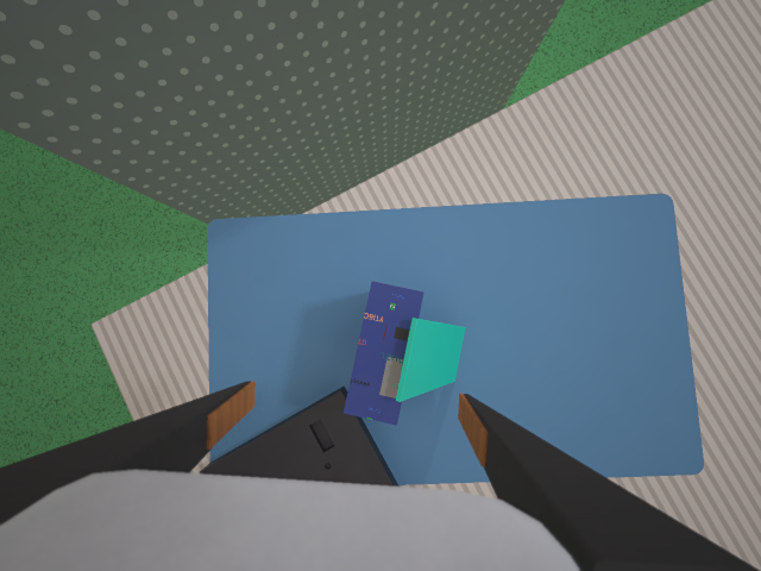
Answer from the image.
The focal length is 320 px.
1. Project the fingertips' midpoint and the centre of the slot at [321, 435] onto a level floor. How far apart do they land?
11.9 cm
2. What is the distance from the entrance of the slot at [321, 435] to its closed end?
0.8 cm
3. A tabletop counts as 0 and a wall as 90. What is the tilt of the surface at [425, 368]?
63°
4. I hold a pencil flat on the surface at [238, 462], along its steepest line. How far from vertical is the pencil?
90°
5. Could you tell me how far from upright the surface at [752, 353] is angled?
90°
